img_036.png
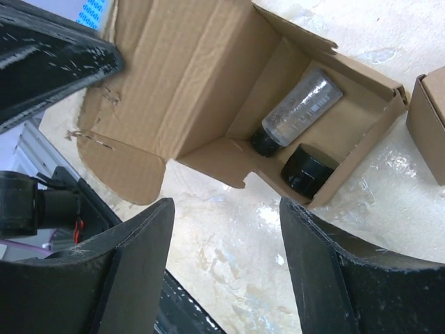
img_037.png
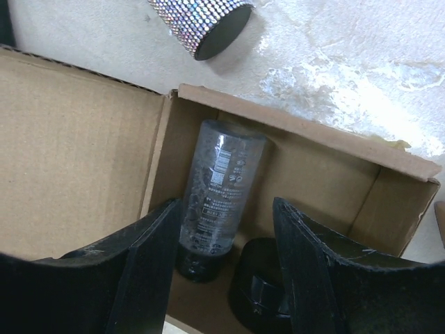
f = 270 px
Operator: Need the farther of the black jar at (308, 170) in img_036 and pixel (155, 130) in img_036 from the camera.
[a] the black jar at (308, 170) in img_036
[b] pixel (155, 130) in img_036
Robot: [a] the black jar at (308, 170) in img_036
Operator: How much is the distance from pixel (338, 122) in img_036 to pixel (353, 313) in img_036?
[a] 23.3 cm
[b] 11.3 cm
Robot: [a] 23.3 cm
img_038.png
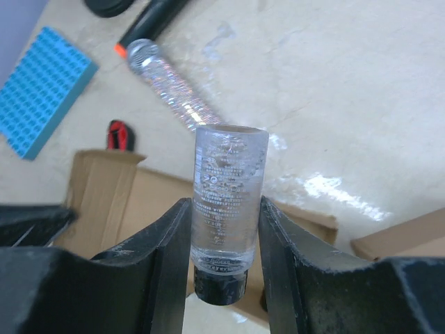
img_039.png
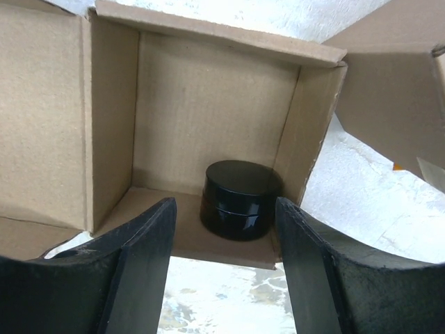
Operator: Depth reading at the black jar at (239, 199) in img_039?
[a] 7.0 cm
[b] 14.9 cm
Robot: [b] 14.9 cm
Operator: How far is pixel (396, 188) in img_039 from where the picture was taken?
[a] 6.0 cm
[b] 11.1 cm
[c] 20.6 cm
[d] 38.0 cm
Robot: [c] 20.6 cm
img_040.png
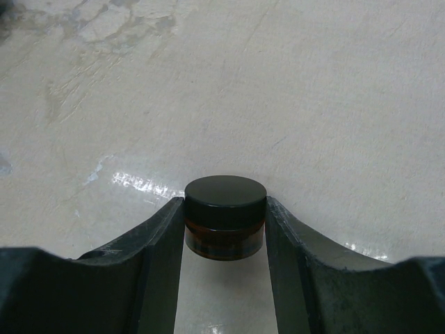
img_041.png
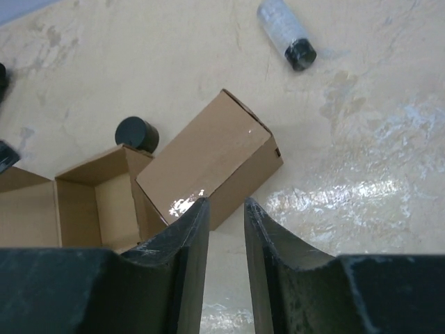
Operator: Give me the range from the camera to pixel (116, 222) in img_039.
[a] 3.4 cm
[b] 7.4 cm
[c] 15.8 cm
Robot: [c] 15.8 cm
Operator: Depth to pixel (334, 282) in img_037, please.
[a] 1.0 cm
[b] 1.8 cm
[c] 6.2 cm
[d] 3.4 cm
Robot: [c] 6.2 cm
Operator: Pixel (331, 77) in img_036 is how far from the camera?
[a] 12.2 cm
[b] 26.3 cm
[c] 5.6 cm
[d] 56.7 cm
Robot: [b] 26.3 cm
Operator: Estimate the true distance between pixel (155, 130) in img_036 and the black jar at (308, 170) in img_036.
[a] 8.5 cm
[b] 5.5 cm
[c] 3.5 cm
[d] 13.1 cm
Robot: [d] 13.1 cm
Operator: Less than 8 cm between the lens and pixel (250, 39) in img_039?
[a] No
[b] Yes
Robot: [a] No
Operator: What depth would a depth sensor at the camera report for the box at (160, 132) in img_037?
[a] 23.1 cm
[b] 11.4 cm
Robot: [b] 11.4 cm
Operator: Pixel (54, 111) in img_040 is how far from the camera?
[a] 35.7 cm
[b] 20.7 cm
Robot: [b] 20.7 cm
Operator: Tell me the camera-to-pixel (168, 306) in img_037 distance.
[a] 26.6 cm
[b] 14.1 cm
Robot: [b] 14.1 cm
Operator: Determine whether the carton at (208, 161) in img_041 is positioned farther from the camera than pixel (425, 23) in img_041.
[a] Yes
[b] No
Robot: [b] No
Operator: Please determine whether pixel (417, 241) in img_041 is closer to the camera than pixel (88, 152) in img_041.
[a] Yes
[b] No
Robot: [a] Yes
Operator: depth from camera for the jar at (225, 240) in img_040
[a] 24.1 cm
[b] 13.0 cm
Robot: [b] 13.0 cm
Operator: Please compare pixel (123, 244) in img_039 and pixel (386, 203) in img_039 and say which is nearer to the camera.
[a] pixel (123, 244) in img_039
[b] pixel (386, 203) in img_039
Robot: [a] pixel (123, 244) in img_039
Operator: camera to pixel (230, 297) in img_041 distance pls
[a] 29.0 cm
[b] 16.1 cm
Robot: [a] 29.0 cm
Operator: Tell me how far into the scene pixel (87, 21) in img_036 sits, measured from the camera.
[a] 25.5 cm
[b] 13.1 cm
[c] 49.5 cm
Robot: [c] 49.5 cm
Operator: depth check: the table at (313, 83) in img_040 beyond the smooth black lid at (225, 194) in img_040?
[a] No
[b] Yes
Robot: [b] Yes
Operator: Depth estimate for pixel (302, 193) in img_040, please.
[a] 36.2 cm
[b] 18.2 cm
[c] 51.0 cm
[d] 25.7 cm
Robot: [b] 18.2 cm
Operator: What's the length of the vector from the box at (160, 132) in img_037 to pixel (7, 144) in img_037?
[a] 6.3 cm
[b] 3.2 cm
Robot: [a] 6.3 cm
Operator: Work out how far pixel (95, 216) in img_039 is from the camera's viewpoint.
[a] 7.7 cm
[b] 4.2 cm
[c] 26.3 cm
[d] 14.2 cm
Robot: [d] 14.2 cm
